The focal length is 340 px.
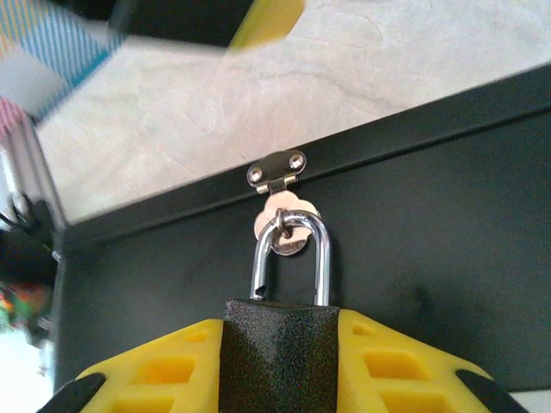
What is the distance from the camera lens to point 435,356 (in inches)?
2.64

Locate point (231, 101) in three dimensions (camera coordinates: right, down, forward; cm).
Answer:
(-4.8, -12.6, 40.1)

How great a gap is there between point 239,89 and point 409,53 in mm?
188

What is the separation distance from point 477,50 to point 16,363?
0.58m

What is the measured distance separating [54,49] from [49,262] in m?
0.37

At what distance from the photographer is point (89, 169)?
1.515 feet

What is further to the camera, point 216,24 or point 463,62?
point 463,62

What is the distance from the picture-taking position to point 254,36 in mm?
111

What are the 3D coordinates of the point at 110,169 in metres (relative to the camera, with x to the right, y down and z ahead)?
(-0.212, -0.051, 0.444)

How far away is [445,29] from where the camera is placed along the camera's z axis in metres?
0.32

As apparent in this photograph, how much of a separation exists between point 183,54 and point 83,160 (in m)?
0.20

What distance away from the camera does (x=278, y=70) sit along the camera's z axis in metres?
0.39

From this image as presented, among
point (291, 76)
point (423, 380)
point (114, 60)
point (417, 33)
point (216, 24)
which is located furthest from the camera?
point (114, 60)

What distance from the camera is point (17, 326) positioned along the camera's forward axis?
395 millimetres

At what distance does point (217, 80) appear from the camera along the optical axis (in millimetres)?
423

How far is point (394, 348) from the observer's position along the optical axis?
71mm

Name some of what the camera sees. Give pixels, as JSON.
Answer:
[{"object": "small metal hasp", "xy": [277, 172]}, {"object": "box", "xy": [430, 242]}, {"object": "padlock", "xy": [323, 259]}]

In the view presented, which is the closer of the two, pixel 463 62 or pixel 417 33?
pixel 463 62
